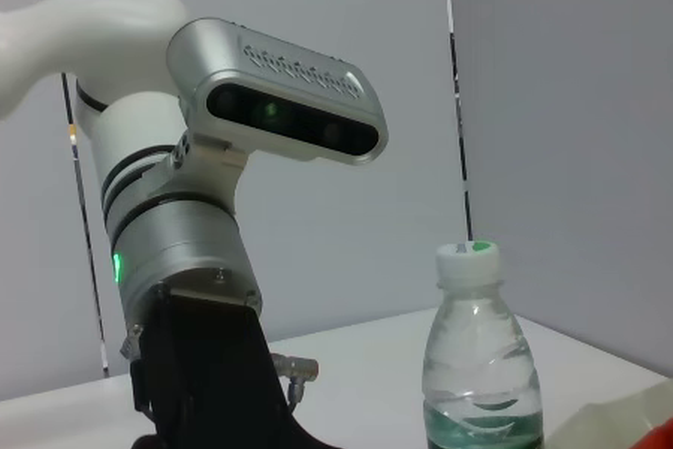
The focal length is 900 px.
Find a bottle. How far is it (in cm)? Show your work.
Position in the image: (480, 377)
Endpoints: (423, 393), (539, 384)
Size in pixels = √((539 - 423)² + (393 - 384)²) = 116 px
Physical size ≈ 5.9 cm
Depth = focal length · physical size / size in pixels = 900 · 5.9 / 116 = 45.8 cm
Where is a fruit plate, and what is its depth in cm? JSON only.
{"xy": [589, 445], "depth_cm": 52.6}
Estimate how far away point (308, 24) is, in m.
0.93
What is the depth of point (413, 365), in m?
0.82
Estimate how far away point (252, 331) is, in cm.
41.3
